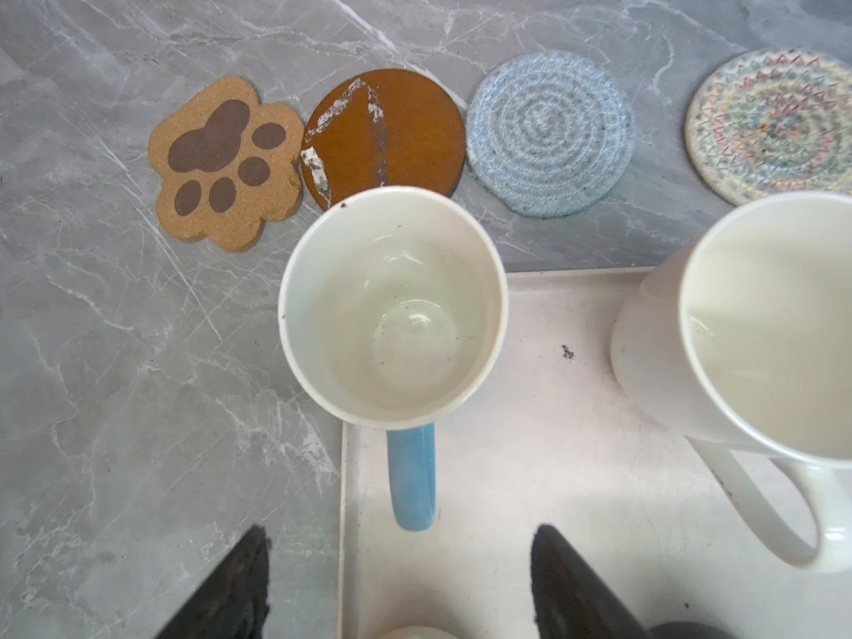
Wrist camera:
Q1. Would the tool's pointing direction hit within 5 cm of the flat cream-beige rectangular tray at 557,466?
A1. No

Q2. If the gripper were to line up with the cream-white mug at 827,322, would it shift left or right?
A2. Right

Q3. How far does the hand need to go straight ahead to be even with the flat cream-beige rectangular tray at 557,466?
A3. Approximately 4.0 in

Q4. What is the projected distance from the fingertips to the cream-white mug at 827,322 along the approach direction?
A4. Approximately 3.0 in

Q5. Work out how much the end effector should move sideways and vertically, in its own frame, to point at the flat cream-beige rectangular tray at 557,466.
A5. Right by 3.4 in; down by 3.1 in

